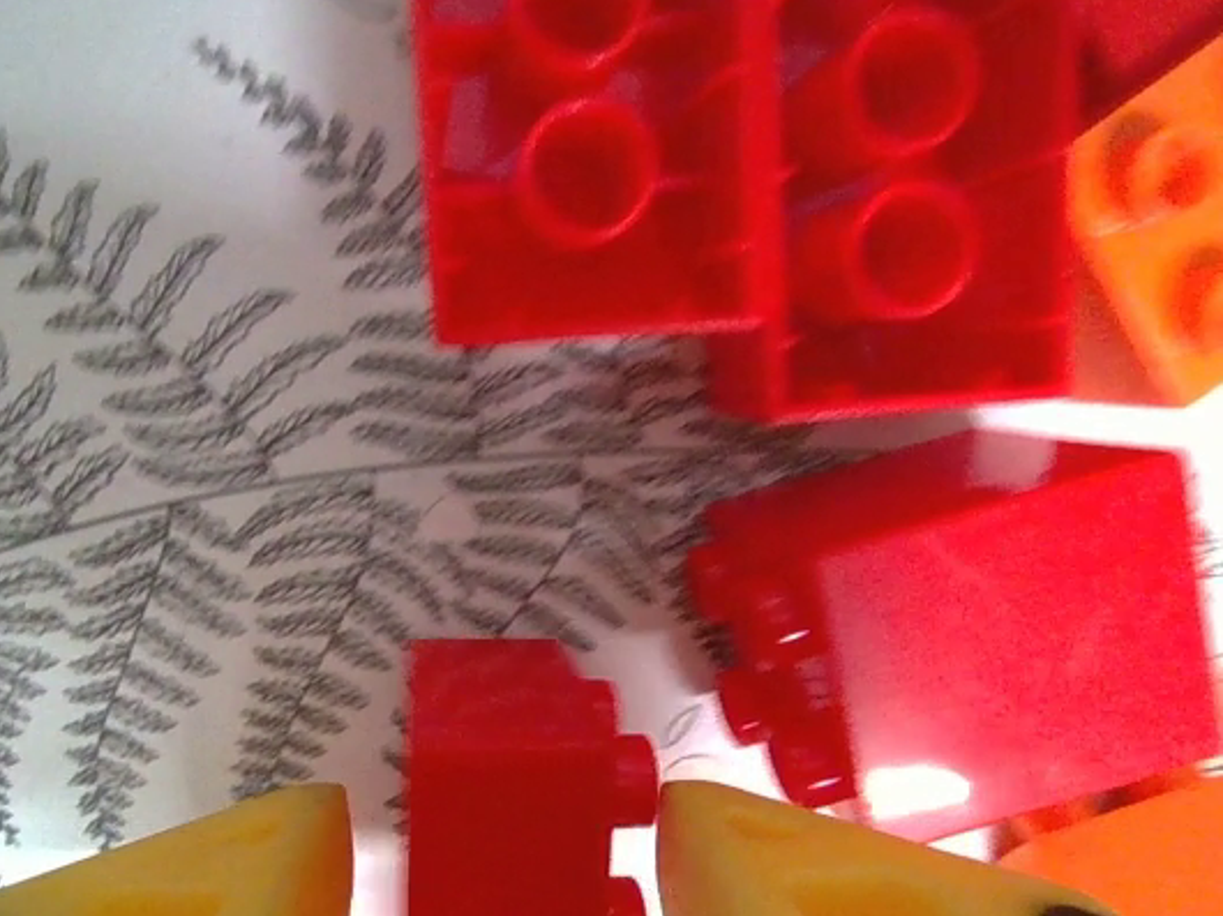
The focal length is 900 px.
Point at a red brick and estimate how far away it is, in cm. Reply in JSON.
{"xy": [494, 838], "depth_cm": 8.5}
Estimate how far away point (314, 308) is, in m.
0.10
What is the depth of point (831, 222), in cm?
8.8
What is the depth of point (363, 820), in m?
0.11
